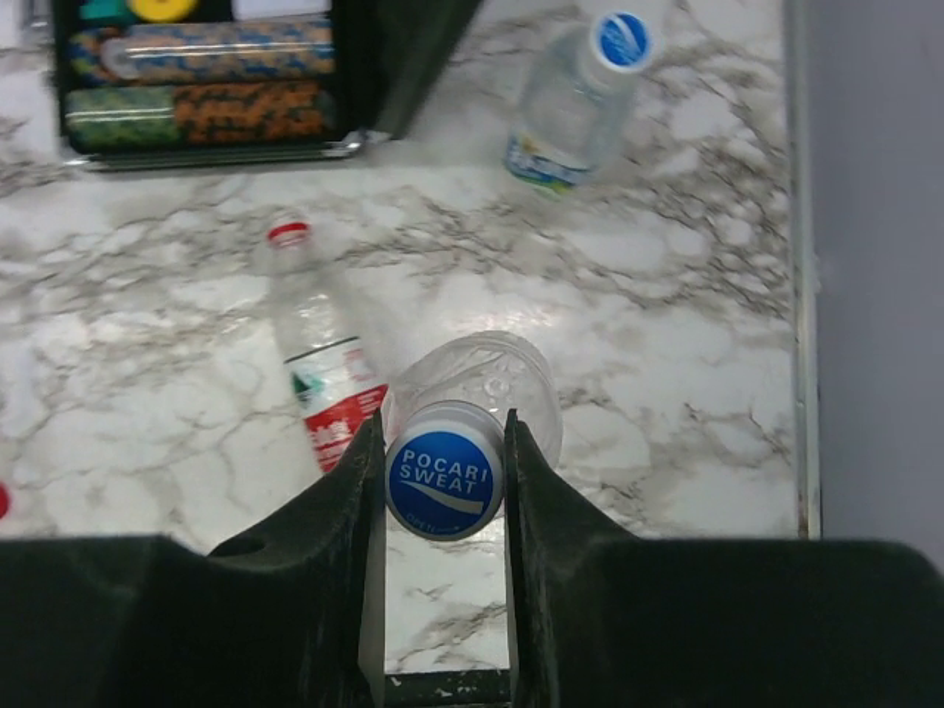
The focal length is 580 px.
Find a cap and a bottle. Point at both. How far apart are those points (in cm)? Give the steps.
Cap: at (617, 47), depth ≈ 25.9 cm
Bottle: at (575, 106), depth ≈ 29.4 cm
Gap in the image plane ≈ 1.7 cm
Depth gap = 29.4 - 25.9 = 3.5 cm
Distance = √(gap in the image plane² + depth gap²) = √(1.7² + 3.5²) = 3.9 cm
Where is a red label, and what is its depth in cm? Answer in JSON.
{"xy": [332, 427], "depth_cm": 37.9}
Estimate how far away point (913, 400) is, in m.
0.410
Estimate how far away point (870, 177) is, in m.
0.442
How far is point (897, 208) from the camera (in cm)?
41.9
